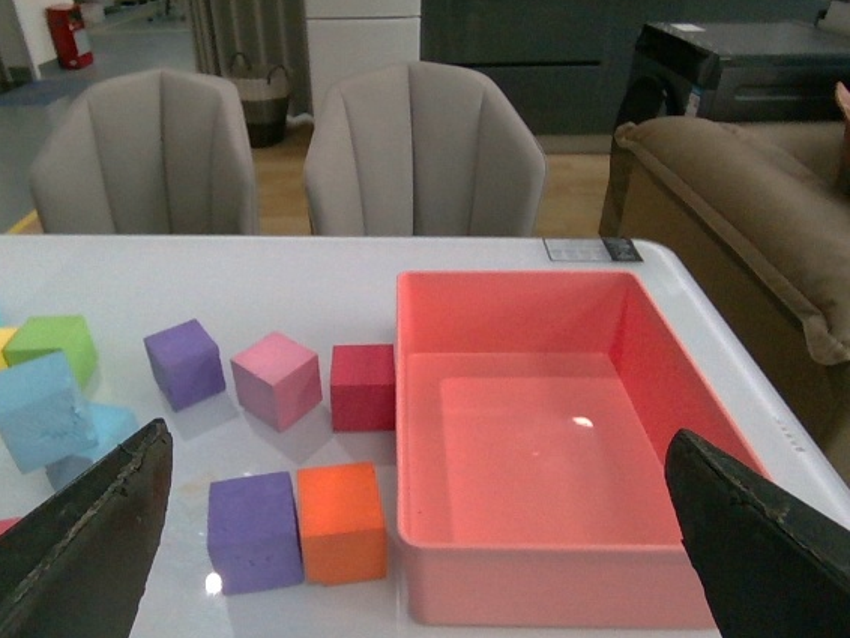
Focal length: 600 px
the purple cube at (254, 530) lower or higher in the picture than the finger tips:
lower
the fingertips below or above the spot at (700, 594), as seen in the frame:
above
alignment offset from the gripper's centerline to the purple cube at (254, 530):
left by 8.9 centimetres, down by 27.2 centimetres
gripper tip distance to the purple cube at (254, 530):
35.4 centimetres
